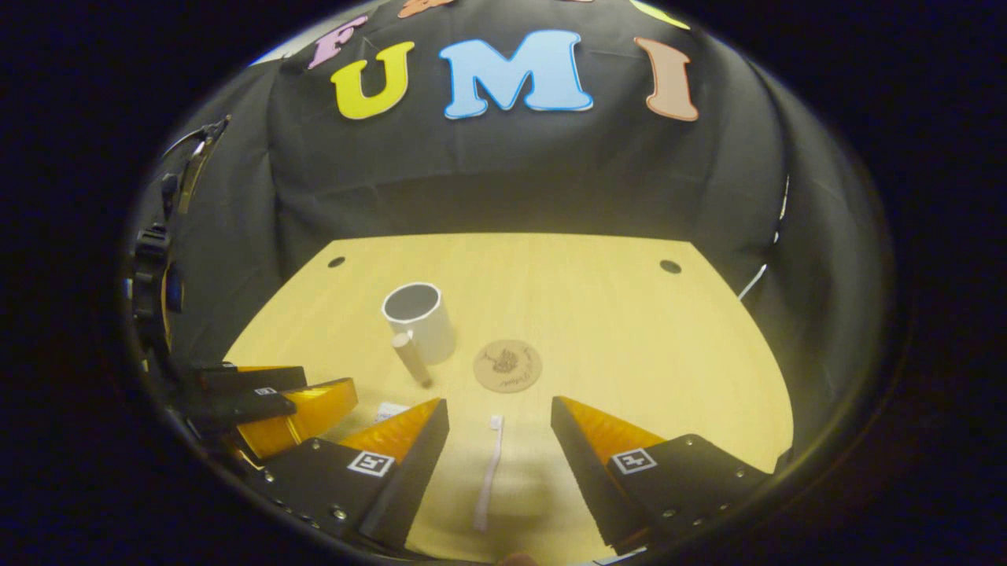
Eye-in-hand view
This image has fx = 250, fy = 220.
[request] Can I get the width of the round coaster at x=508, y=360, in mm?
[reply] around 80 mm
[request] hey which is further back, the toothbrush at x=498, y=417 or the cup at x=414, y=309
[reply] the cup
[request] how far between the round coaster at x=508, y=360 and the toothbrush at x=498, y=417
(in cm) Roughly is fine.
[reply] around 8 cm
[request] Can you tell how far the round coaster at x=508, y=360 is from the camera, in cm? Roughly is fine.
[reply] around 29 cm
